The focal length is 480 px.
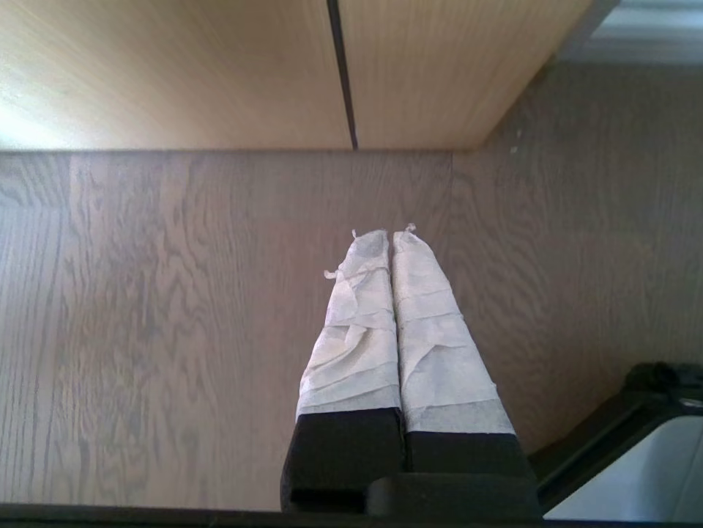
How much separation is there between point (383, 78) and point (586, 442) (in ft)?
1.143

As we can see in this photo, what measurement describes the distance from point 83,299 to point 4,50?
14.64 inches

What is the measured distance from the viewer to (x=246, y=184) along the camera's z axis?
2.089 ft

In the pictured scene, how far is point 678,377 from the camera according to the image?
1.420ft

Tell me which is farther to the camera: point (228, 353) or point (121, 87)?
point (228, 353)

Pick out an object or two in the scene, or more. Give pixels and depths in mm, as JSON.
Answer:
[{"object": "light wood-grain cabinet", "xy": [162, 73], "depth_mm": 393}]

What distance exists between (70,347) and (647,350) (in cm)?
76.6

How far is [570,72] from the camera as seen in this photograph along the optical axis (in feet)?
2.054

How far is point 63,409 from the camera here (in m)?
0.635

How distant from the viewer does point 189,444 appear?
62.5 centimetres

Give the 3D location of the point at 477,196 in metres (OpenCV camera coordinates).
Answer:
(0.164, -0.087, 0.625)

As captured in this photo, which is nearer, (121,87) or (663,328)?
(121,87)

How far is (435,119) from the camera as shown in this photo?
1.641 ft

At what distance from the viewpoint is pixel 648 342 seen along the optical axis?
608 millimetres

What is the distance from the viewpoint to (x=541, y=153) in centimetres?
62.4

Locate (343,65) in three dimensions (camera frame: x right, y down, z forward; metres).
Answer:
(-0.007, -0.158, 0.379)

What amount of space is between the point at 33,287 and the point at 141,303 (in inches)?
6.28
